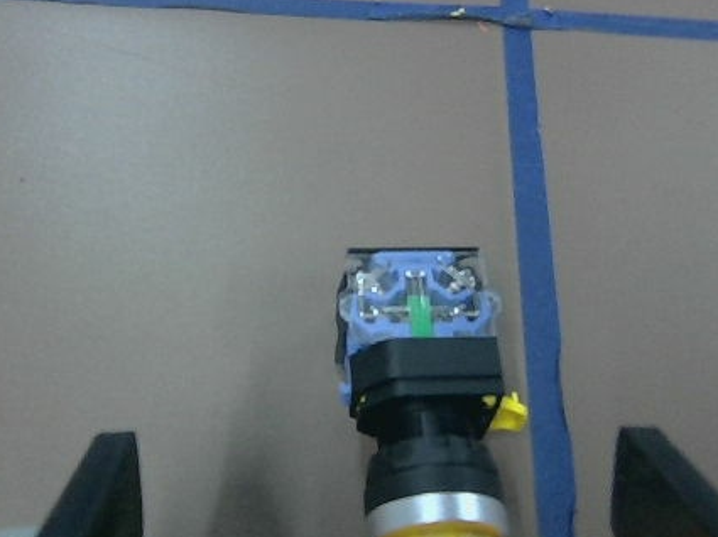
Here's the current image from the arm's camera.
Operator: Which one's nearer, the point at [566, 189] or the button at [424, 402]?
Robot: the button at [424, 402]
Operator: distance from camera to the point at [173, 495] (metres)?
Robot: 0.183 m
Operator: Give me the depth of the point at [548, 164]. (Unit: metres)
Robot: 0.239 m
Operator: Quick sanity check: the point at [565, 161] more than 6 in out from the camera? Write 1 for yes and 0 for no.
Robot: 1
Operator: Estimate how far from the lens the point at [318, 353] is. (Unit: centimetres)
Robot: 20.4 cm
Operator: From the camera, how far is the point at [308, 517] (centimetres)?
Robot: 18.3 cm
